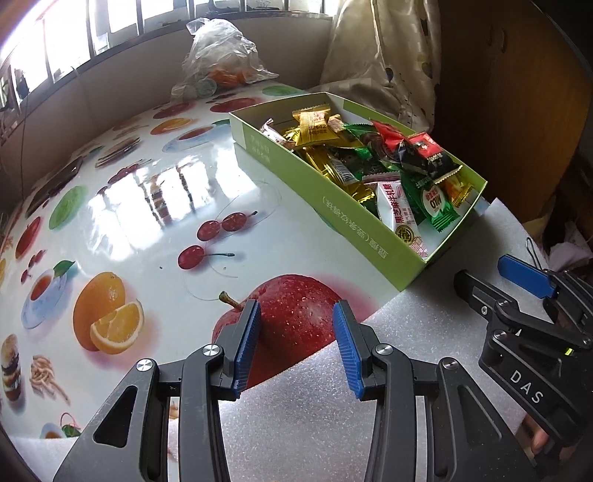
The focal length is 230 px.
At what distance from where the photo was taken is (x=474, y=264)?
0.452 ft

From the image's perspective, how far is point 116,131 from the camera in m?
0.34

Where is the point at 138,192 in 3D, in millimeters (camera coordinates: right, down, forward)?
(-167, -60, 195)

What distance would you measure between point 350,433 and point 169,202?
0.22 meters

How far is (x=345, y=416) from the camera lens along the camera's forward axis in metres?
0.09

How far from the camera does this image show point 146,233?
16.2cm

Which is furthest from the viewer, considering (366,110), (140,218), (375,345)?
(366,110)

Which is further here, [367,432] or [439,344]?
[439,344]

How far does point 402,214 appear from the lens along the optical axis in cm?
14.2

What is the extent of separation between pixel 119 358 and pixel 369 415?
152 mm

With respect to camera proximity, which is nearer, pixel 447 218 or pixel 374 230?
pixel 374 230

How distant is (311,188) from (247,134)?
0.328 feet

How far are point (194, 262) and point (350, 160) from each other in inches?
6.05

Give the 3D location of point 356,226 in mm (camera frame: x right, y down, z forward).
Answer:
(39, -14, 140)

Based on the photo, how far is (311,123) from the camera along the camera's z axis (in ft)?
0.56

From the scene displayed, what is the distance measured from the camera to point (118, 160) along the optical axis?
0.25m

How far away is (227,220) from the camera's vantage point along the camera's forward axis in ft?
0.55

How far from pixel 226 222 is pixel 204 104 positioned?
0.36 m

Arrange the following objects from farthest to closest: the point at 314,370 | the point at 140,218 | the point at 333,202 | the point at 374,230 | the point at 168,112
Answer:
1. the point at 168,112
2. the point at 140,218
3. the point at 333,202
4. the point at 374,230
5. the point at 314,370

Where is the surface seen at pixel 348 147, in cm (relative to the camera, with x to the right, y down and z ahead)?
(4.7, -9.0, 18.5)

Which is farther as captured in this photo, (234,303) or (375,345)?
(234,303)

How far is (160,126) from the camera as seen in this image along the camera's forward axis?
309 mm

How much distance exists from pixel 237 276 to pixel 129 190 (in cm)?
18.1
